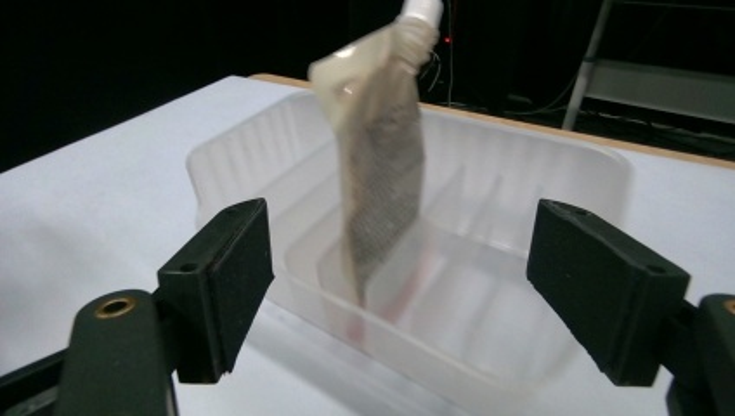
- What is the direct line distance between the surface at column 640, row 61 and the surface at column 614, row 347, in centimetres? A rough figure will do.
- Around 175 cm
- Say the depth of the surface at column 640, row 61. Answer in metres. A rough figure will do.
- Around 1.40 m
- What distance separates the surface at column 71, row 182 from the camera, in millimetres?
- Around 385 mm
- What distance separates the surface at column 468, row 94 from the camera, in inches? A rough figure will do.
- Around 73 in
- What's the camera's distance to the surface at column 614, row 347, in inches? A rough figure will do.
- Around 3 in
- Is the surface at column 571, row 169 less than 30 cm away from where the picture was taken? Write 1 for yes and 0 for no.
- 1
